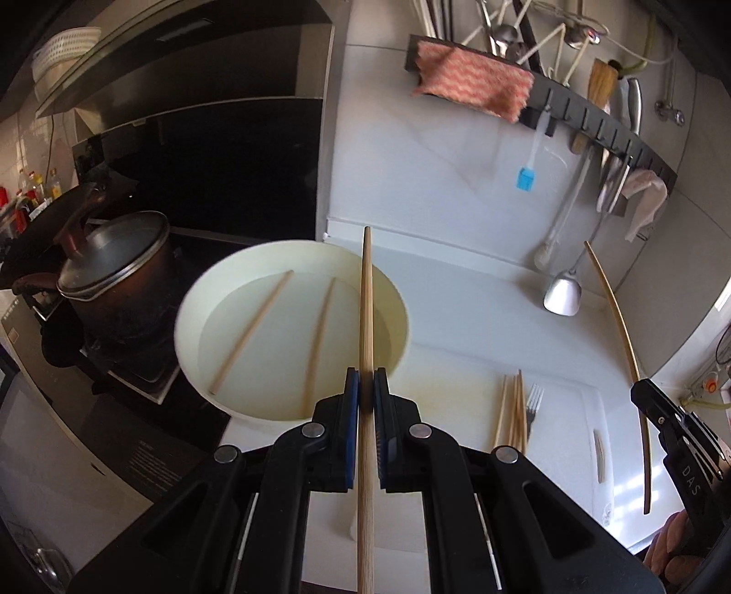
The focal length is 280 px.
Tell me the distance from the viewpoint to the spot at (345, 485). (in inches) Number only. 2.6
Tell me the distance from the viewpoint to the spot at (329, 521). (in inches) Number only. 8.7
Tell me the distance from the viewpoint to the spot at (367, 84). (in inches) Number only. 14.6
Tell me the distance from the viewpoint to the spot at (303, 294). (in inches) Number only. 16.3
Tell me the distance from the viewpoint to the spot at (411, 542). (in inches) Number only. 8.1
Tell me the distance from the viewpoint to the spot at (547, 159). (in inches) Number only. 15.2
Checking: how far is the spot at (345, 485) from the spot at (329, 521), in inches? Number only. 9.1
